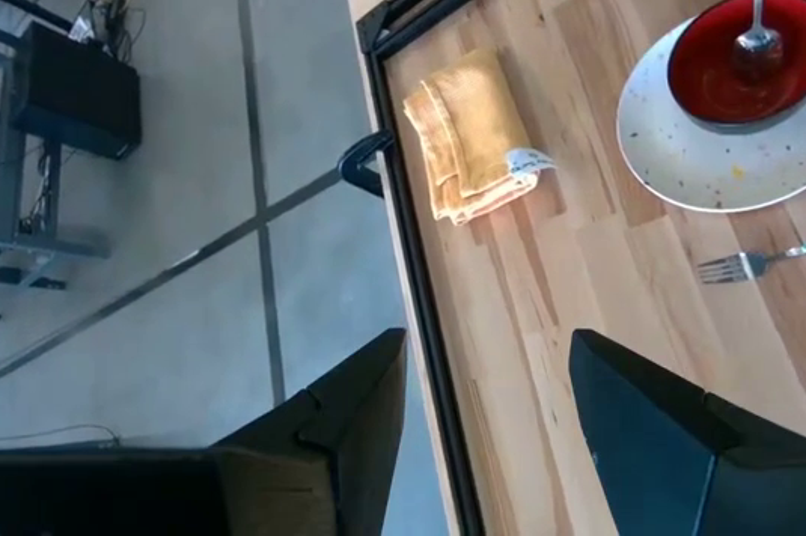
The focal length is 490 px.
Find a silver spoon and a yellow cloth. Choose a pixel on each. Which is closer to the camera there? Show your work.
Silver spoon: at (757, 54), depth ≈ 40.6 cm
Yellow cloth: at (458, 107), depth ≈ 58.4 cm
Compare the depths: 40.6 < 58.4
Closer to the camera: silver spoon
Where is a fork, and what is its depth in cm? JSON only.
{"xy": [740, 267], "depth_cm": 42.5}
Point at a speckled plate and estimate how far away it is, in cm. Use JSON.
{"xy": [713, 172], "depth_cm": 45.0}
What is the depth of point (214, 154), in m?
2.589
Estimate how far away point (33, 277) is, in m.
3.201
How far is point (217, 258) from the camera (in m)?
2.392
